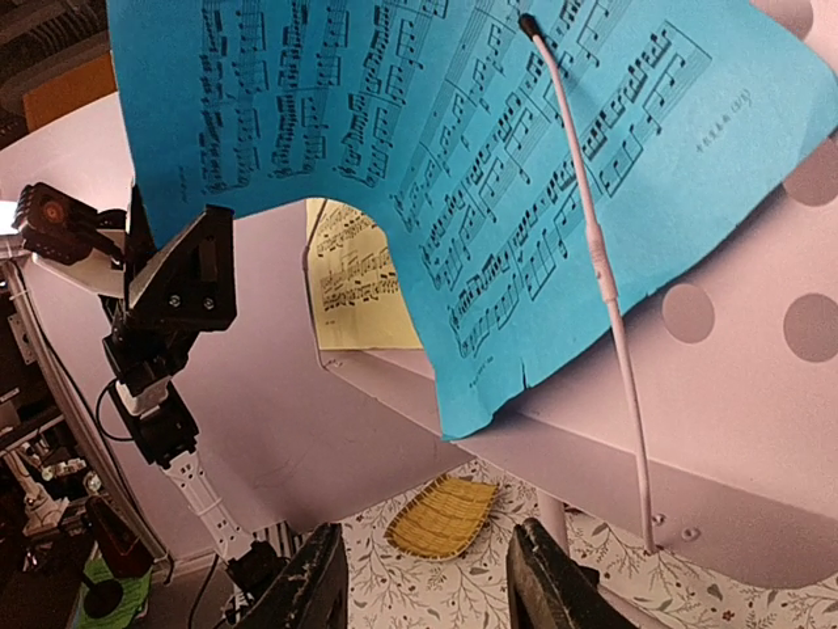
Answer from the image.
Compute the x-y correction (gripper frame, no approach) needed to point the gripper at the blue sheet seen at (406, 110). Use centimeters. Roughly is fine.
Left: 1 centimeter, then up: 9 centimeters.
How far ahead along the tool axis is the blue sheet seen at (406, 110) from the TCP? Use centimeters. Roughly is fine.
Approximately 17 centimeters.
